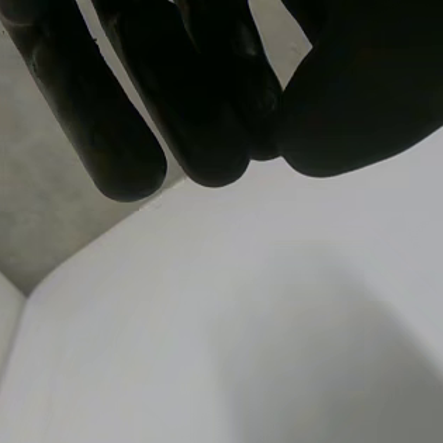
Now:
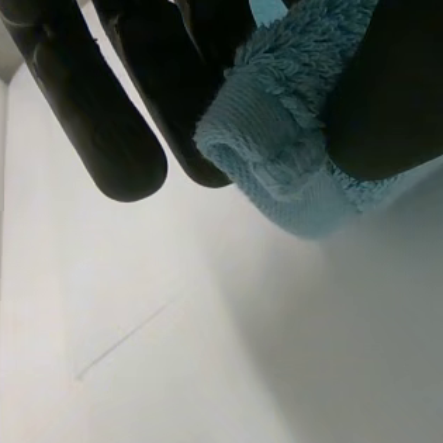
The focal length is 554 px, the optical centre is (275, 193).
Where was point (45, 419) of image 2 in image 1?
out of view
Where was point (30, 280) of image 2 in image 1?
out of view
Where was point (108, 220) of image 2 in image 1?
out of view
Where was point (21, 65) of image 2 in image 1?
[47, 275]
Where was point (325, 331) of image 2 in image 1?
out of view
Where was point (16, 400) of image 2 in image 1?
out of view
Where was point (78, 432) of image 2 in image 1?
out of view
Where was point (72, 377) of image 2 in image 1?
out of view
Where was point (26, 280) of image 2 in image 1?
out of view
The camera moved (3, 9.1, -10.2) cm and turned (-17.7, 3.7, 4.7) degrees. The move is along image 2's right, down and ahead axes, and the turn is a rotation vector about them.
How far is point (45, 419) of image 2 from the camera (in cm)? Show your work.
Match in image 1: out of view, so can't triangulate
Estimated depth ≈ 32.3 cm
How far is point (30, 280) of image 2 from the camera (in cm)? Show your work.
Match in image 1: out of view, so can't triangulate
Estimated depth ≈ 41.1 cm
